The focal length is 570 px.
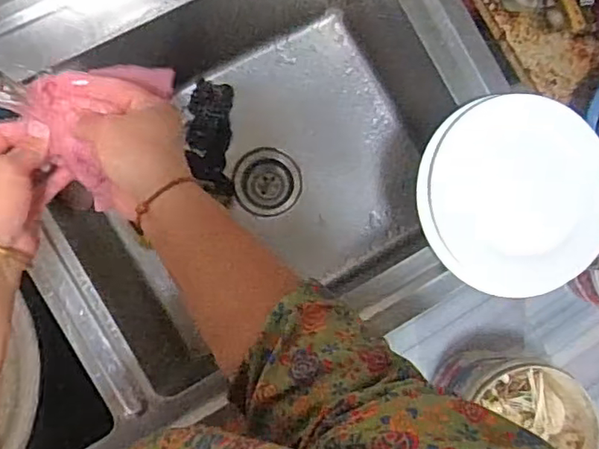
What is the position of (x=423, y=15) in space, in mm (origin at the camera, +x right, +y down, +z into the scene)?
(162, -271, 725)

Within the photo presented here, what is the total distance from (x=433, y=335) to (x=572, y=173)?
2.768 feet

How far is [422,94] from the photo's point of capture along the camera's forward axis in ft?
2.561

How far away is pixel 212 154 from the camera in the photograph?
0.925 meters

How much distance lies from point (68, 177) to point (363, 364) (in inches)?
13.41

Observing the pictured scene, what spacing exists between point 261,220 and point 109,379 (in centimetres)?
36.5

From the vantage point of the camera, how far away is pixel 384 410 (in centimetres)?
33.0

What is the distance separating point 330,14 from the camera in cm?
96.0

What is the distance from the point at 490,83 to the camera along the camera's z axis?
702 millimetres

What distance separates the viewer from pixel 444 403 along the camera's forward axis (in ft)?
1.061

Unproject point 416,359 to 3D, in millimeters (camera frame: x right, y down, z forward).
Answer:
(303, 349, 1443)

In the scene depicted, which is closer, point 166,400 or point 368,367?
point 368,367

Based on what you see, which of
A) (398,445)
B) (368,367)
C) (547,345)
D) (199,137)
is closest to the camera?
(398,445)

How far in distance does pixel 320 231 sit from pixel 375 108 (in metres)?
0.226

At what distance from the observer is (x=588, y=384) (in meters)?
1.463

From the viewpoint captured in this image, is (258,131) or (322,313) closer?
(322,313)

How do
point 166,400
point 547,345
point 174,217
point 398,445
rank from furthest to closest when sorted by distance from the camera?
1. point 547,345
2. point 166,400
3. point 174,217
4. point 398,445

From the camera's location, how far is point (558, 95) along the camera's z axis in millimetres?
961

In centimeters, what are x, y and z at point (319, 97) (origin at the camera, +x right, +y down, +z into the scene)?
(3.5, -21.2, 95.4)

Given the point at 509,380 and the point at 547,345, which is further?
the point at 547,345

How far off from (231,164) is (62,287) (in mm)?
358

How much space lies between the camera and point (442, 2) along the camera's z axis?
28.59 inches

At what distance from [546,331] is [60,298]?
120.2 centimetres
